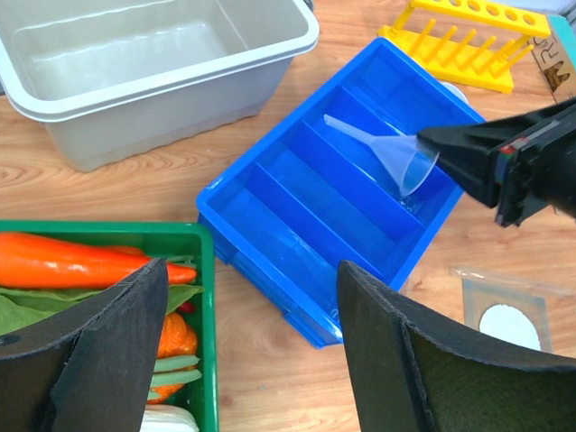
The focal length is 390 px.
Q1. Horizontally in the image, is the carrot at (23,261) on the left or the right of the green crate at (167,239)?
[a] right [b] left
A1. b

Q2. Measured against the green crate at (167,239), does the blue bin at (305,209) sit left or right in the frame?
[a] left [b] right
A2. b

